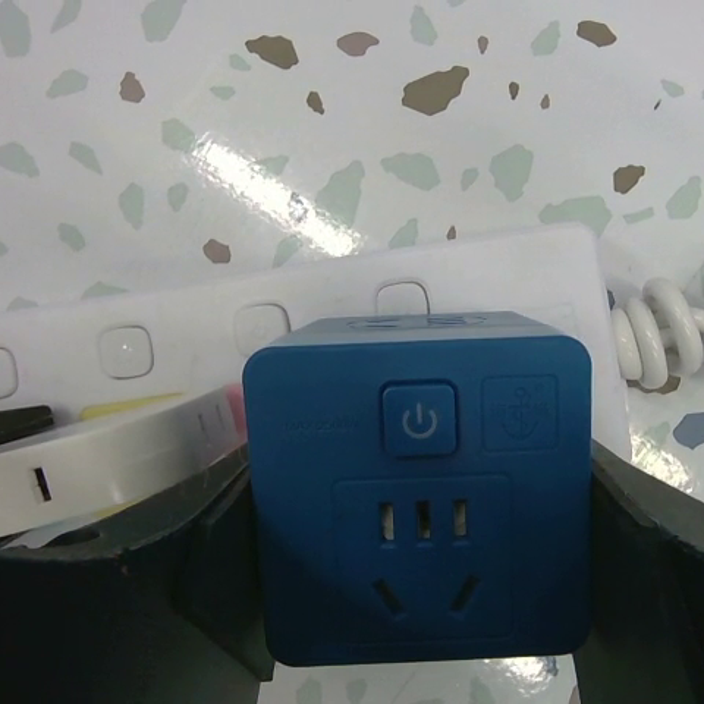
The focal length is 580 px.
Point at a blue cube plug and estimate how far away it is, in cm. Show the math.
Pixel: (421, 440)
Opposite edges: (254, 494), (588, 480)
Apparent size = √((588 - 254)² + (494 - 480)²) = 334 px
Actual size ≈ 5.8 cm
Depth = focal length · actual size / apparent size = 580 · 5.8 / 334 = 10.1 cm
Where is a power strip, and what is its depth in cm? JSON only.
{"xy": [72, 358], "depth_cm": 17.8}
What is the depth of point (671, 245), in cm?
19.9
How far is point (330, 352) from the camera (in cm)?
9.7
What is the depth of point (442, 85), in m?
0.200
